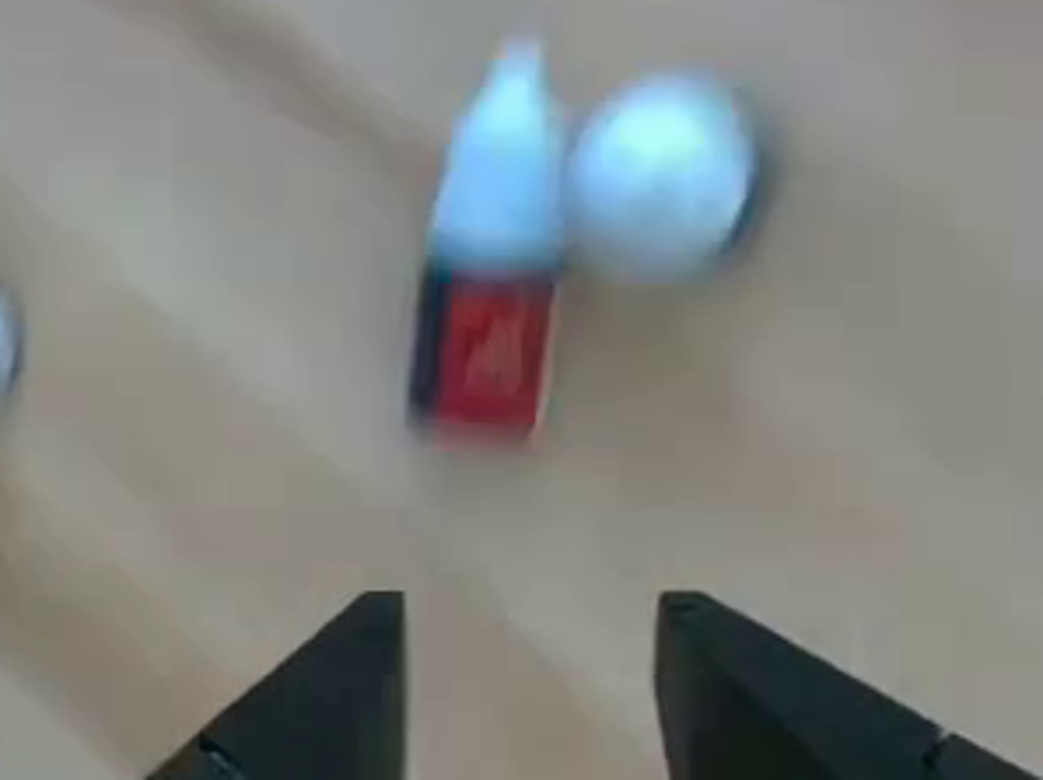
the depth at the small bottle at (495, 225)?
about 142 mm
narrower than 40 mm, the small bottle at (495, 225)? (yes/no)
yes
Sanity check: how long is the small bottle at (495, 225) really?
about 49 mm
